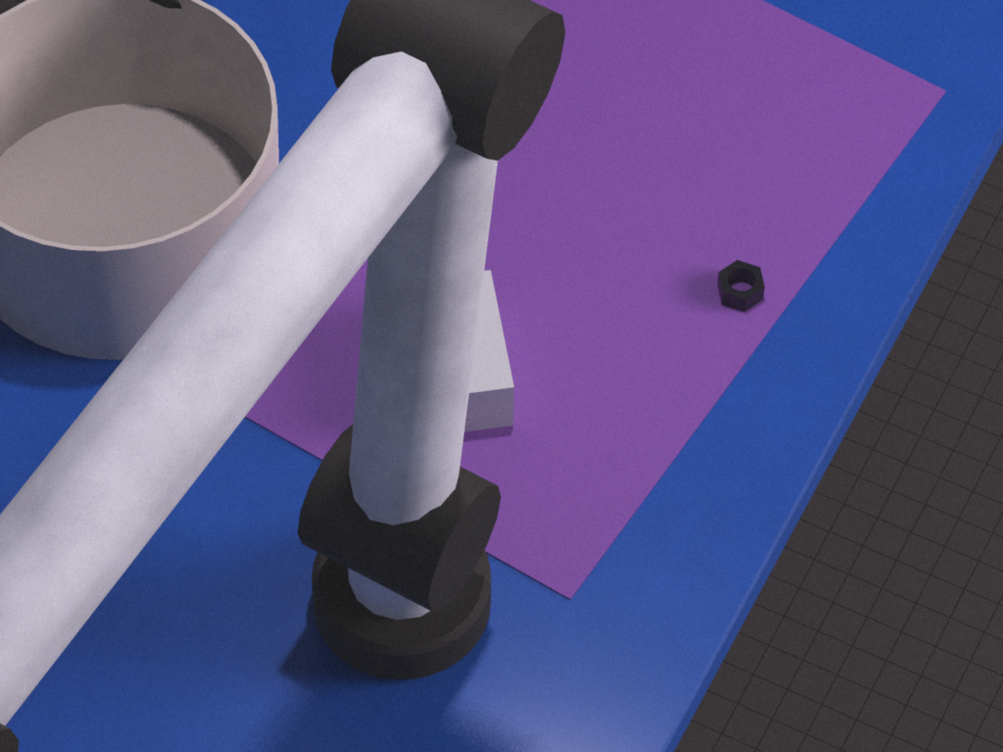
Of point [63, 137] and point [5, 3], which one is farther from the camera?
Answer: point [5, 3]
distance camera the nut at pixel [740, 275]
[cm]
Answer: 215
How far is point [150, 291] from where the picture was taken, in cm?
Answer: 206
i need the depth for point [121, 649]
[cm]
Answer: 201
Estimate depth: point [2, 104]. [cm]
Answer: 217
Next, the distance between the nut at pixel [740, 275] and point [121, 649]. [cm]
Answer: 44
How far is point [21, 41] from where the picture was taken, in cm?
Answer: 214
